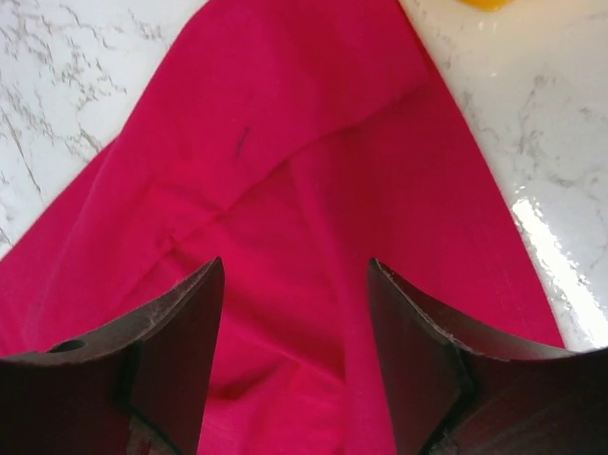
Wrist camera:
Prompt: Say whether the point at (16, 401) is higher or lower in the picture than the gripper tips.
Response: The point at (16, 401) is lower in the picture.

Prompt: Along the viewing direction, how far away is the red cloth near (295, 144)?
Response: Somewhere near 8.5 in.

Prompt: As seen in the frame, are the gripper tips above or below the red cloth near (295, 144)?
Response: The gripper tips appear below the red cloth near (295, 144) in the frame.

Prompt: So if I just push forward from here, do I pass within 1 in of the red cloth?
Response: Yes.

